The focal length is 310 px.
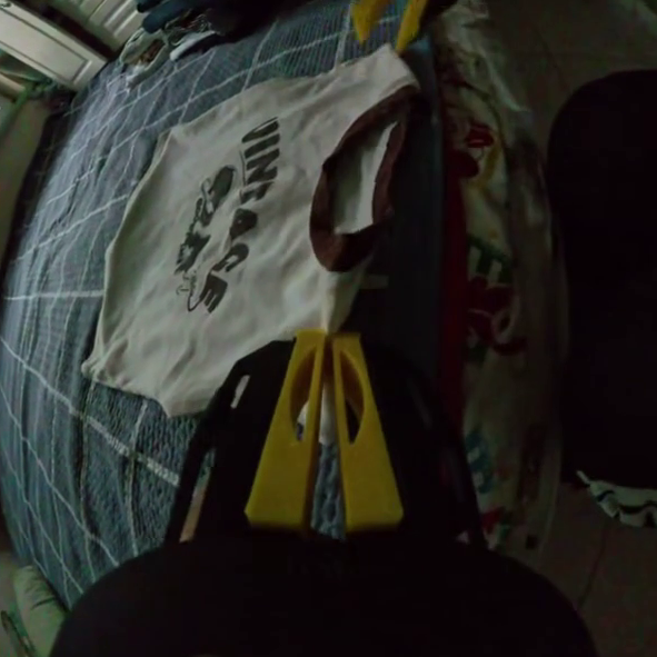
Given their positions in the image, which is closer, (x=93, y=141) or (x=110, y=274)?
(x=110, y=274)

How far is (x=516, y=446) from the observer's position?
178mm

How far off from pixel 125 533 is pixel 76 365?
30.6 centimetres

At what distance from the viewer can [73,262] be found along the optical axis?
0.58m

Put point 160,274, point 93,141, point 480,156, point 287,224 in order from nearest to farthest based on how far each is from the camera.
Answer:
point 480,156, point 287,224, point 160,274, point 93,141

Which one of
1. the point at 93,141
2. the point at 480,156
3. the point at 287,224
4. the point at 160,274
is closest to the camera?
the point at 480,156

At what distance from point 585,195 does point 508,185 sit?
6.2 cm

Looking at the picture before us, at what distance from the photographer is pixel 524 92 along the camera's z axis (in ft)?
0.75

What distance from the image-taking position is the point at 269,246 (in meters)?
0.28

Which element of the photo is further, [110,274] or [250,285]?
[110,274]

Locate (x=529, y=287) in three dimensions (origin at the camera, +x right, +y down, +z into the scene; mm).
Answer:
(143, -29, 195)

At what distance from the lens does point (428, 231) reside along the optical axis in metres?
0.21

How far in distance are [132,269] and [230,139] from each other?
0.764 feet

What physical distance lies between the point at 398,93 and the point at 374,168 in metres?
0.09

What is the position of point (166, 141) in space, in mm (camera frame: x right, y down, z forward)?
(-300, -346, 473)

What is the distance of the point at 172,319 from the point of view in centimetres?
33.1

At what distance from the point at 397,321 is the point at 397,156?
14.4 cm

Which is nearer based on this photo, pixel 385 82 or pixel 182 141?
pixel 385 82

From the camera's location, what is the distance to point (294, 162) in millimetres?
289

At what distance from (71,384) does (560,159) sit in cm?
73.7

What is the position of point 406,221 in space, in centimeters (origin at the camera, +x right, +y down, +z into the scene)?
(5.9, -8.1, 22.4)

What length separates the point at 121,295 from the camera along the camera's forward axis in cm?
40.4

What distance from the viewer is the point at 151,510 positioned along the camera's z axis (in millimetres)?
285
